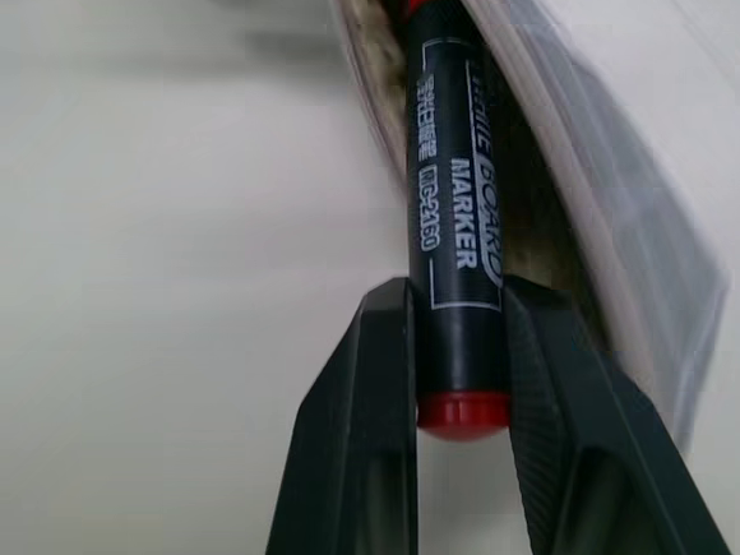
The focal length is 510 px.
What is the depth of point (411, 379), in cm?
6.8
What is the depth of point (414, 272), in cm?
9.4
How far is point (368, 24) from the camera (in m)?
0.124
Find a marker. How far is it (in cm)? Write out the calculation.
Pixel: (454, 229)
Edge pixels: (409, 193), (496, 188)
Apparent span = √((496 − 409)² + (193 − 188)²) = 87 px
Real span ≈ 1.7 cm
Distance from the camera = focal length × real span ÷ apparent span = 510 × 1.7 ÷ 87 = 10.0 cm
